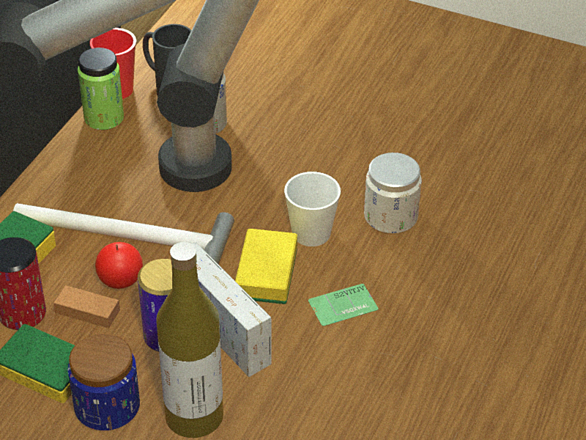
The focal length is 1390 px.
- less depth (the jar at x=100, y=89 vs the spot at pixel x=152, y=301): The spot at pixel x=152, y=301.
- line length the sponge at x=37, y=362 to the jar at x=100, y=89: 51 cm.
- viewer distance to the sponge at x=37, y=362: 183 cm.
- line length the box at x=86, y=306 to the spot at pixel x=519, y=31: 96 cm.
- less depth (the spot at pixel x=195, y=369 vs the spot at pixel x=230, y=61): The spot at pixel x=195, y=369.
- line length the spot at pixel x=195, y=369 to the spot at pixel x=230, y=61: 80 cm.
